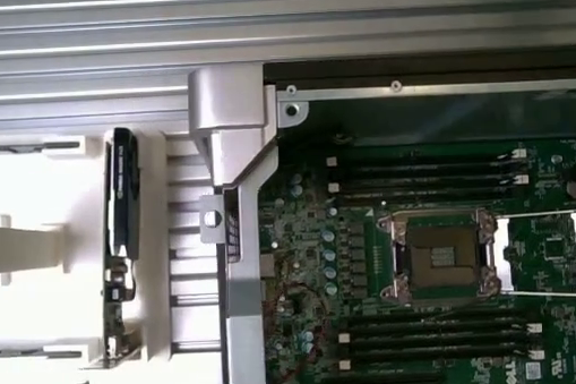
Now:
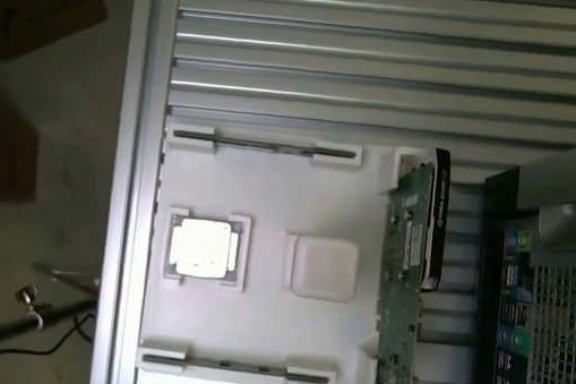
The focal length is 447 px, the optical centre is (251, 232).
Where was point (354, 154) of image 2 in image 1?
[78, 143]
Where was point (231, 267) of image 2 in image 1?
out of view
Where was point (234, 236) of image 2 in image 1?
out of view
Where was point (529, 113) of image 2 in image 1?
hidden
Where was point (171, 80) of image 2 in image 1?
out of view
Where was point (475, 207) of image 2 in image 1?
hidden
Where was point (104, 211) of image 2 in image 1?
hidden
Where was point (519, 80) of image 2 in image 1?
[242, 52]
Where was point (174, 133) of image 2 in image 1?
out of view
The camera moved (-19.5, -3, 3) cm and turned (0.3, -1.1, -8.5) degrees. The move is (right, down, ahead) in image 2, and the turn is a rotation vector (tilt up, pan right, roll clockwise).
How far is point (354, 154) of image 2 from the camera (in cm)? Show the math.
In image 1: (78, 143)
Lens distortion: small
Corrected for the turn = (78, 143) rotated by (-0.3, 1.1, 8.5) degrees = (103, 122)
Parallax in x = 103 − 354 = -251 px
Pixels from centre = 103 − 251 = -148 px
Depth = (focal length × move right − pixels from centre × move ahead) ÷ parallax = (447 × (-19.5) − (-148) × 3) ÷ (-251) = (-8716.5 − (-444)) ÷ (-251) = -8272.5 ÷ (-251) = 33.0 cm
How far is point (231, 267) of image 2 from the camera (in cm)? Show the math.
In image 1: out of view, so can't triangulate
Depth by eye ≈ 33.4 cm
